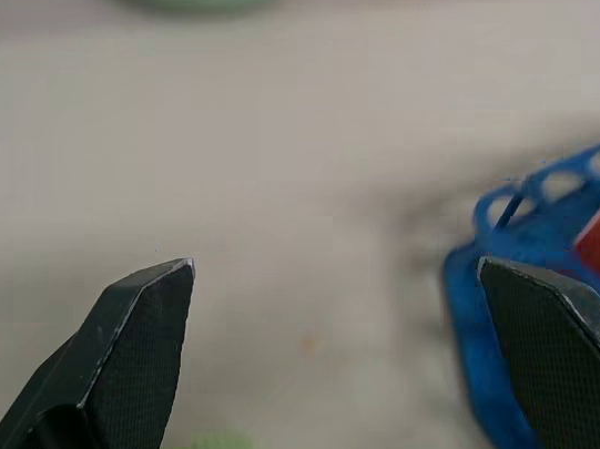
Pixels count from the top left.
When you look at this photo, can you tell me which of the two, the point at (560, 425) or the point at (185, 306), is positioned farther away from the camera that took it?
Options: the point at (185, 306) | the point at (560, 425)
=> the point at (185, 306)
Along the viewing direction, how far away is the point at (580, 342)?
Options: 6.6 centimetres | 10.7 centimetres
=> 6.6 centimetres
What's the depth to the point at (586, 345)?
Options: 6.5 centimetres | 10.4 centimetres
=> 6.5 centimetres
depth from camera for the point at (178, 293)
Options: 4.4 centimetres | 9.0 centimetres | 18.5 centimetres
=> 9.0 centimetres
